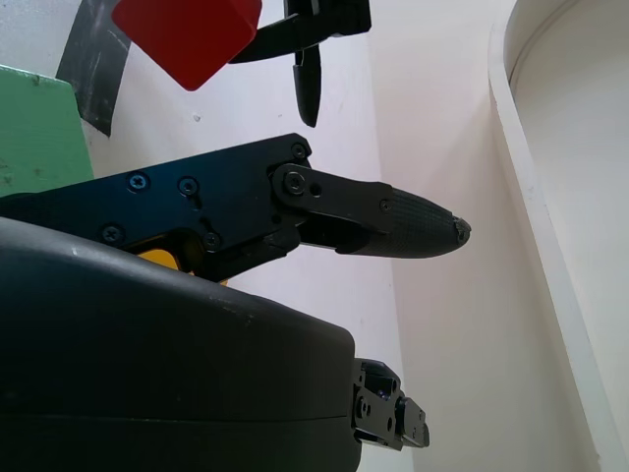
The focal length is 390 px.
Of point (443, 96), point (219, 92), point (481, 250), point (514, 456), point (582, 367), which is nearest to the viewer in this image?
point (219, 92)

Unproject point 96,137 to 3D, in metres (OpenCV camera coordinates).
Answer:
(-0.107, -0.047, 0.181)

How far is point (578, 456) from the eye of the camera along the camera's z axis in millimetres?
646

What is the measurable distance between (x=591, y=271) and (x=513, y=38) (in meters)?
0.56

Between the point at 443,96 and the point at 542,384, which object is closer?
the point at 542,384

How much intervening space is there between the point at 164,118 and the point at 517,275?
29.78 inches

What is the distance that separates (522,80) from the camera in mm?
959

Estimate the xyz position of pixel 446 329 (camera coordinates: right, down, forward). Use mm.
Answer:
(257, 194, 799)

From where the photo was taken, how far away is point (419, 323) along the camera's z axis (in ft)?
2.69

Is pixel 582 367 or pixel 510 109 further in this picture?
pixel 510 109

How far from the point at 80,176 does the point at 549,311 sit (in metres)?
0.73

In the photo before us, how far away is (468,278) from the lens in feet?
2.67

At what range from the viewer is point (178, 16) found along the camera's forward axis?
6.47 inches

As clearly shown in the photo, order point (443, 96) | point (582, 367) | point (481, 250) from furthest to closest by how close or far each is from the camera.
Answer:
point (443, 96) → point (481, 250) → point (582, 367)

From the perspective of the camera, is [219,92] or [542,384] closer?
[219,92]

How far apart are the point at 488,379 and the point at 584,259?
312 mm

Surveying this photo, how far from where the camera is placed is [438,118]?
3.374 feet

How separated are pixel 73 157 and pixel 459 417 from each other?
797 millimetres

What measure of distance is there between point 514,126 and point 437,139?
26.5 cm

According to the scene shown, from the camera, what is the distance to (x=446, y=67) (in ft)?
3.48

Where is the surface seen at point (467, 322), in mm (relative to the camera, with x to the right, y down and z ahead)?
(296, 175, 788)

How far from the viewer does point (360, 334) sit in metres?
0.48

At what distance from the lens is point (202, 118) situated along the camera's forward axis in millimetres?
264
